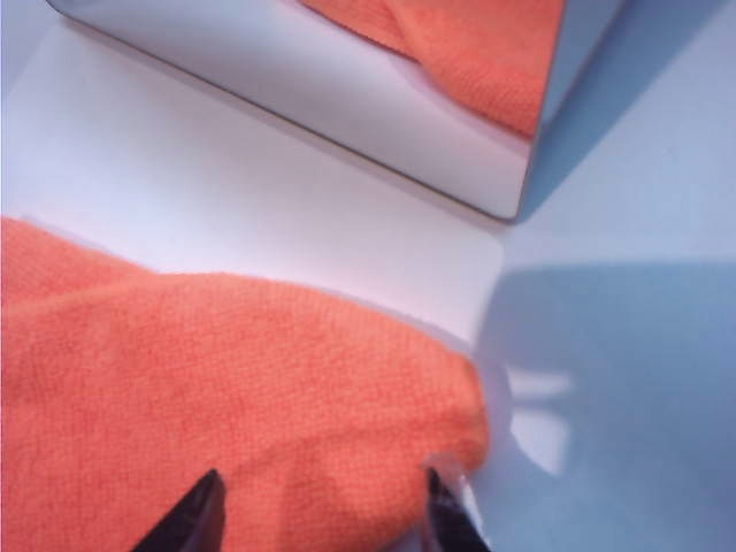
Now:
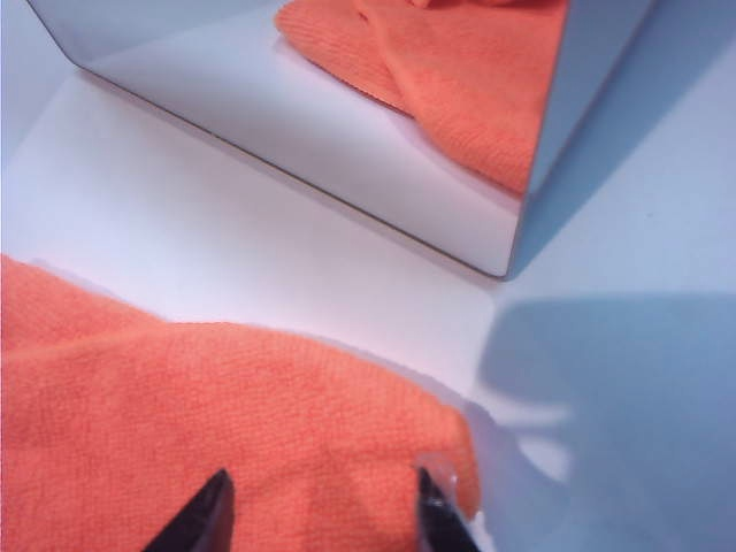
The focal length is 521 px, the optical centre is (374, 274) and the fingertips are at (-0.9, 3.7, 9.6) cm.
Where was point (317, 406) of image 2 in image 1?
[317, 355]
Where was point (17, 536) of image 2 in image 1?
[14, 492]
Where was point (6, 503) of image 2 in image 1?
[3, 459]
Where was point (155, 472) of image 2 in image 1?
[152, 426]
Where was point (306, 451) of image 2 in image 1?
[307, 401]
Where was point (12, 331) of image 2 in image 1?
[3, 286]
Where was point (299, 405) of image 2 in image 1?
[299, 354]
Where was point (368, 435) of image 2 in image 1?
[371, 382]
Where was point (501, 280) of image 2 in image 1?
[510, 223]
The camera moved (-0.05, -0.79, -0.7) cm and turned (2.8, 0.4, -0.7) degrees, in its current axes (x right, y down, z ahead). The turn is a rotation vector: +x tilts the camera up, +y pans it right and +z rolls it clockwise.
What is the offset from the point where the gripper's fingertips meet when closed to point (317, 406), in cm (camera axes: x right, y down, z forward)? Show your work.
Match in image 1: (317, 355)
Lens distortion: small
Corrected for the turn = (317, 355) rotated by (-2.8, -0.4, 0.7) degrees = (312, 381)
Disparity in y = 381 − 406 = -25 px
Pixels from centre = 381 − 274 = 107 px
Depth = (focal length × move down − pixels from centre × move ahead) ÷ disparity = (521 × (-0.79) − 107 × (-0.7)) ÷ (-25) = (-411.59 − (-74.9)) ÷ (-25) = -336.69 ÷ (-25) = 13.5 cm
Right of the camera = (x − centre x) × depth ÷ focal length = (317 − 374) × 13.5 ÷ 521 = -1.5 cm
Down from the camera = (y − centre y) × depth ÷ focal length = (406 − 274) × 13.5 ÷ 521 = 3.4 cm
From the fingertips = (right, down, depth) − fingertips = (-1.5, 3.4, 13.5) − (-0.9, 3.7, 9.6) = (-0.6, -0.3, 3.9) cm
Between the fingers? no
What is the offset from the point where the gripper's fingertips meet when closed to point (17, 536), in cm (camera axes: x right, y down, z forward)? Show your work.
Match in image 1: (14, 492)
Lens distortion: small
Corrected for the turn = (14, 492) rotated by (-2.8, -0.4, 0.7) degrees = (-2, 519)
Disparity in x = -2 − 17 = -19 px
Pixels from centre = -2 − 374 = -376 px
Depth = (focal length × move right − pixels from centre × move ahead) ÷ disparity = (521 × (-0.05) − (-376) × (-0.7)) ÷ (-19) = (-26.05 − 263.2) ÷ (-19) = -289.25 ÷ (-19) = 15.2 cm
Right of the camera = (x − centre x) × depth ÷ focal length = (17 − 374) × 15.2 ÷ 521 = -10.4 cm
Down from the camera = (y − centre y) × depth ÷ focal length = (536 − 274) × 15.2 ÷ 521 = 7.6 cm
From the fingertips = (right, down, depth) − fingertips = (-10.4, 7.6, 15.2) − (-0.9, 3.7, 9.6) = (-9.5, 3.9, 5.6) cm
Between the fingers? no
